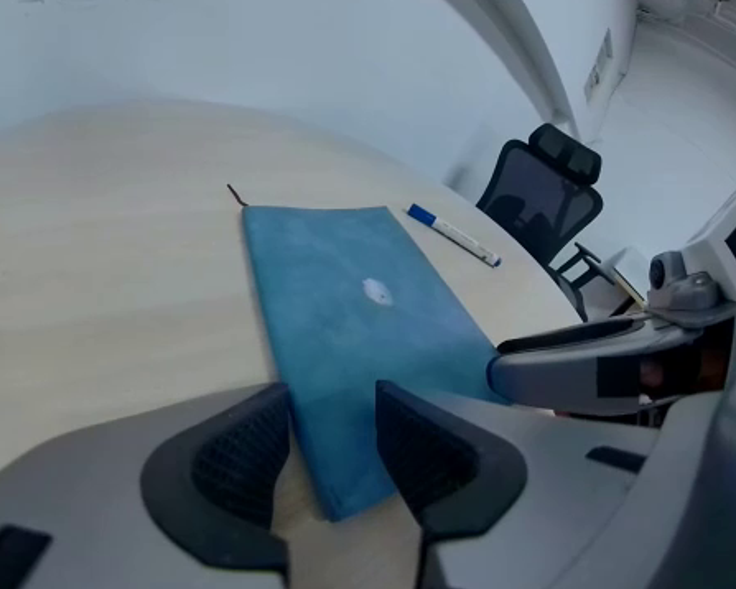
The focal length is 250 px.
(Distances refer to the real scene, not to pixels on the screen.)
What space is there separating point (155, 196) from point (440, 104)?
1.114 metres

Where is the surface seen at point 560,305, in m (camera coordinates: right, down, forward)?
(0.319, 0.025, 0.369)

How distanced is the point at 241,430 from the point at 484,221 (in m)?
0.569

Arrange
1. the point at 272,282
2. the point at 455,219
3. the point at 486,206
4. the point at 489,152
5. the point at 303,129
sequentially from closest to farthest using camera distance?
the point at 272,282 → the point at 455,219 → the point at 303,129 → the point at 486,206 → the point at 489,152

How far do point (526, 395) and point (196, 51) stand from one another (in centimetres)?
80.0

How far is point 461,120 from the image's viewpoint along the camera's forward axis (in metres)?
1.002

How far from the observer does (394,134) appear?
85.9cm

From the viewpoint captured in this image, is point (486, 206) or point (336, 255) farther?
point (486, 206)

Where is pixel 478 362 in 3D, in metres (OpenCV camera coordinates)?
(0.079, 0.050, 0.174)

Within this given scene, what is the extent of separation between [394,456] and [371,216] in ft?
0.734

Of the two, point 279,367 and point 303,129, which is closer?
point 279,367

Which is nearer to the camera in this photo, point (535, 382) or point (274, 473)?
point (274, 473)

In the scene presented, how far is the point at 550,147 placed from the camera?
0.927 meters

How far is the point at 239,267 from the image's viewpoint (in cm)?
15.5

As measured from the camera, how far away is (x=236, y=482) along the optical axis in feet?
0.238

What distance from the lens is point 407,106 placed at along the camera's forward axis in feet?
2.586

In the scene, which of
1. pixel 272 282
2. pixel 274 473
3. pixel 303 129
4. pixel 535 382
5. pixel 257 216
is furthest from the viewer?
pixel 303 129

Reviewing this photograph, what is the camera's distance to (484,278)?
0.301 metres

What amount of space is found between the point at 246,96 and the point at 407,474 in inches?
30.87

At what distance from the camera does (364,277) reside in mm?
189

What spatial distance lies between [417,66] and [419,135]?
0.963ft

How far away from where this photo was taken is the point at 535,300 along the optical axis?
33.1 cm

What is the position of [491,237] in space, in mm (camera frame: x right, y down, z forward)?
(235, -102, 444)
